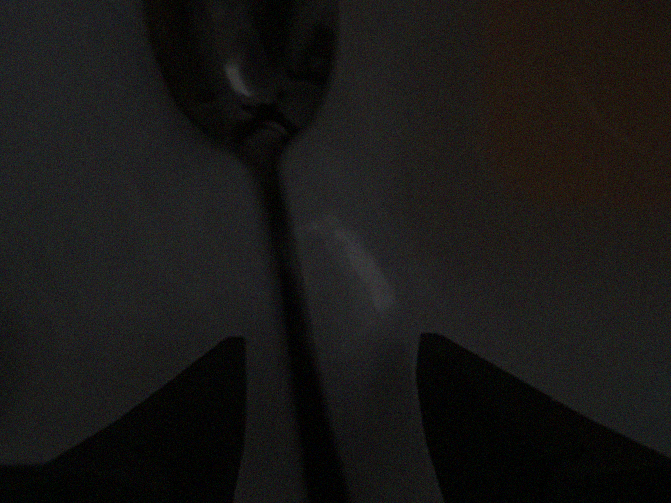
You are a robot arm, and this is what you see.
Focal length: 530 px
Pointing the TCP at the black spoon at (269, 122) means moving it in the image up.
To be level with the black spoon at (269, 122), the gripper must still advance 32 mm.
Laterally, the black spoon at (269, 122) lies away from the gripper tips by 12 mm left.
